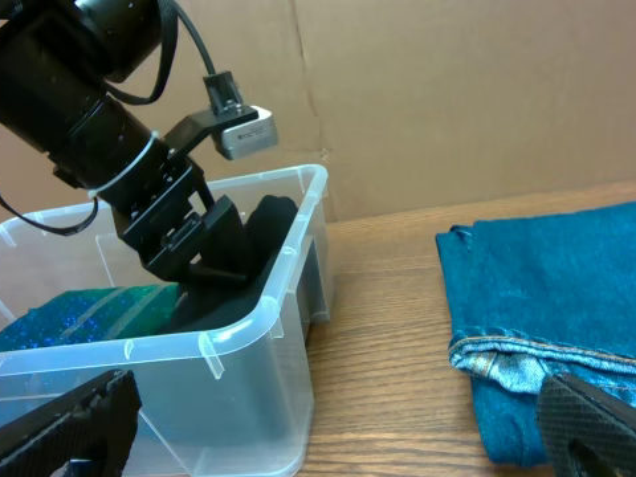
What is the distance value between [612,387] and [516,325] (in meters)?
0.066

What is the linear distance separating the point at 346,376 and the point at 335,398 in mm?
23

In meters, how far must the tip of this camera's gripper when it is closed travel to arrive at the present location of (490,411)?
0.202

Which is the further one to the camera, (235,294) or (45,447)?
(235,294)

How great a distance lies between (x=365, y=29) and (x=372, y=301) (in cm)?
34.4

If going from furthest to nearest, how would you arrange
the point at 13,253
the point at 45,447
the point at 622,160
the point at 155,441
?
the point at 622,160 → the point at 13,253 → the point at 155,441 → the point at 45,447

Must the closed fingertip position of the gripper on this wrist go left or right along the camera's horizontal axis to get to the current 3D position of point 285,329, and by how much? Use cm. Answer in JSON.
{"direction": "left", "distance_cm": 2.3}

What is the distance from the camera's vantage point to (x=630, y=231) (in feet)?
1.126

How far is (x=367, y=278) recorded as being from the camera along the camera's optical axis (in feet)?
1.608

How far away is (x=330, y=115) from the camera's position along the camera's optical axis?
594mm

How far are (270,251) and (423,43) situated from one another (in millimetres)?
365

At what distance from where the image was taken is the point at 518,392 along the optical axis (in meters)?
0.253

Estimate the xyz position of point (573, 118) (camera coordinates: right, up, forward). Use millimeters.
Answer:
(336, 158, 548)

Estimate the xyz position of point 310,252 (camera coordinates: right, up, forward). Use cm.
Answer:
(-0.6, -1.2, 37.6)

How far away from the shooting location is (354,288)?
479mm

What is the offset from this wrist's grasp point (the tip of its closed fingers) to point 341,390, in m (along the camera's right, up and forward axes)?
(0.015, -0.089, 0.254)

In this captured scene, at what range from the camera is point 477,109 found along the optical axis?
561 mm

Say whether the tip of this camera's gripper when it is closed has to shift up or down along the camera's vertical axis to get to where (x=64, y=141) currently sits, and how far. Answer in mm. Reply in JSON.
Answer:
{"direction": "up", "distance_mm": 92}

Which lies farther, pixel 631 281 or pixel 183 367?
pixel 631 281

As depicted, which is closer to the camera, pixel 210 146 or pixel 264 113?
pixel 264 113

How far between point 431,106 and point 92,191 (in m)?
0.437

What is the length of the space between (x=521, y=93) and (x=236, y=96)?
400 millimetres

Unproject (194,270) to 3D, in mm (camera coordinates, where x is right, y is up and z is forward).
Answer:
(-84, -22, 296)

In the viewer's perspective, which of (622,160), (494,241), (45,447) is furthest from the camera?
(622,160)

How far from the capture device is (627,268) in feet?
1.046

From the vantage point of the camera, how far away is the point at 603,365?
0.235 metres

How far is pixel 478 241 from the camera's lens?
1.229 feet
